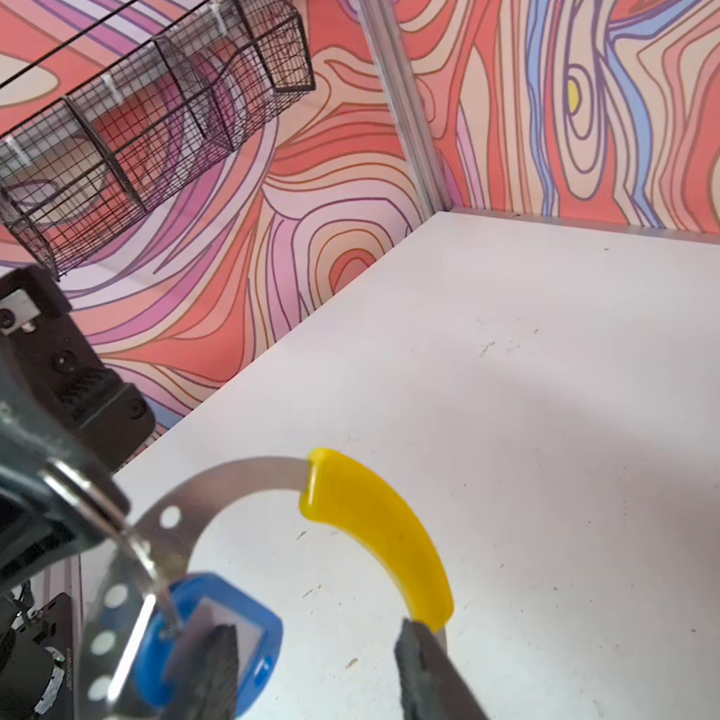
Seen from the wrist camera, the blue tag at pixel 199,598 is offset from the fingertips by 2.1 cm left.
